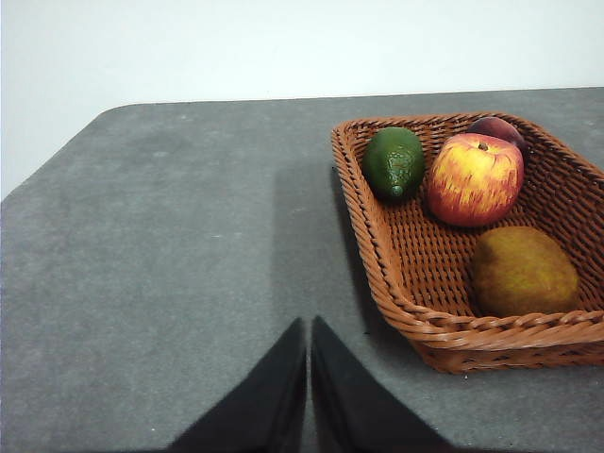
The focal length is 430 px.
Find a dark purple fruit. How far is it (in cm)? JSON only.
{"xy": [495, 127], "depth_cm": 37.1}
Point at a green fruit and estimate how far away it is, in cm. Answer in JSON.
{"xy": [394, 162], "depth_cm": 36.1}
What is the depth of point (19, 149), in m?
0.709
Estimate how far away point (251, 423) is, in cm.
7.3
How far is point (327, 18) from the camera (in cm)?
62.6
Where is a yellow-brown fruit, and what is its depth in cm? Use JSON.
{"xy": [525, 272], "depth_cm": 24.2}
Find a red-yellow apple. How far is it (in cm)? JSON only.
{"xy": [474, 179], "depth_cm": 31.4}
